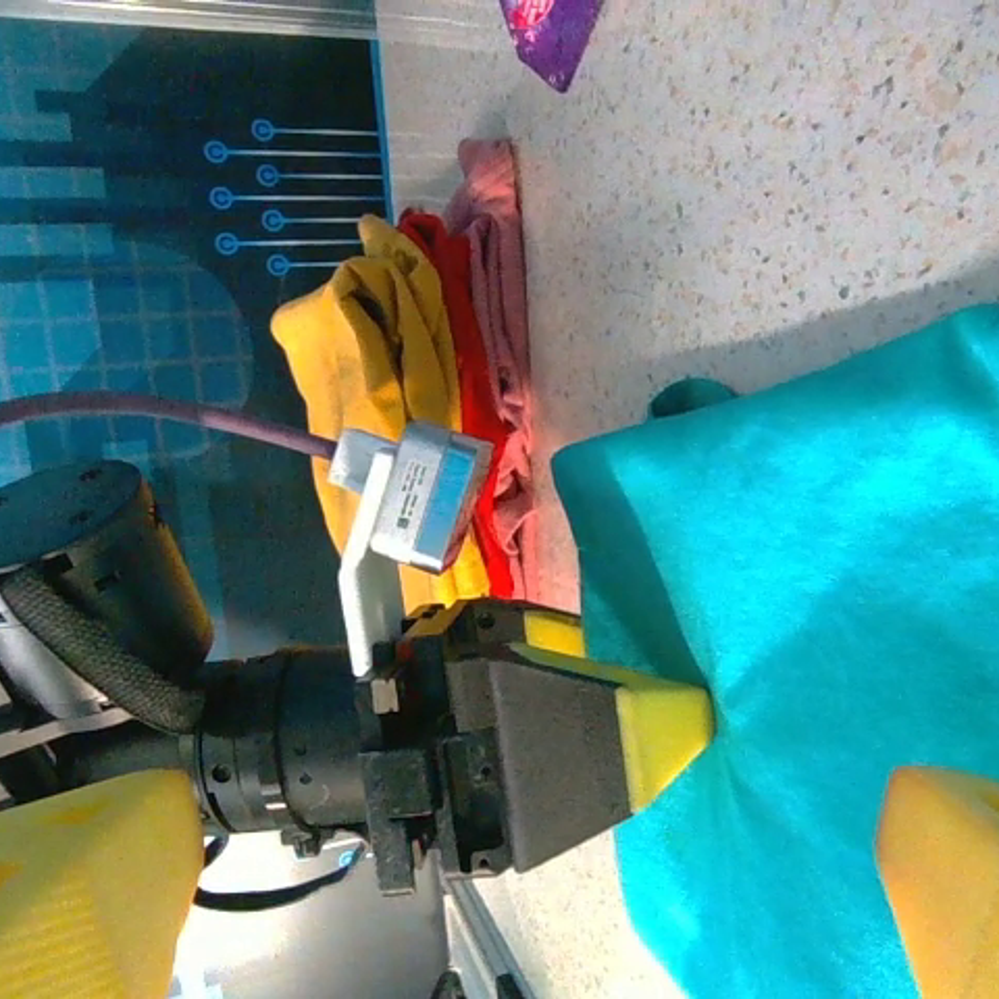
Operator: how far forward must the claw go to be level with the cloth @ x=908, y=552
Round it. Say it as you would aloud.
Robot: seven centimetres
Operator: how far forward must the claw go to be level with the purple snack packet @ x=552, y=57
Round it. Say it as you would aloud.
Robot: twenty-nine centimetres
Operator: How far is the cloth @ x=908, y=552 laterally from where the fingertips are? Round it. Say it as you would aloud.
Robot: right: seven centimetres
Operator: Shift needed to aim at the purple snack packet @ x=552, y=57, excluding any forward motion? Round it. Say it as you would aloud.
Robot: right: one centimetre, then up: nine centimetres
